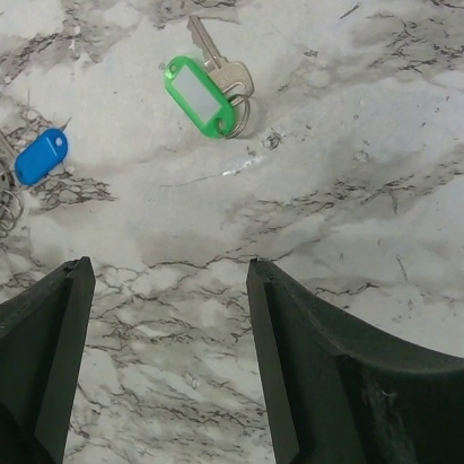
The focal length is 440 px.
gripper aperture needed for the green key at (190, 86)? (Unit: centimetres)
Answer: 2.1 cm
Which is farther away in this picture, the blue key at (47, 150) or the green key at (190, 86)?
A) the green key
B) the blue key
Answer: B
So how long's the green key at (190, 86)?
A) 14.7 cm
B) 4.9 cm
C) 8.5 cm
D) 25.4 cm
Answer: B
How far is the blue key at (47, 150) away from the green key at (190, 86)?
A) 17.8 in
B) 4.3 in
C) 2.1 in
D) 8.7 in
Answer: B
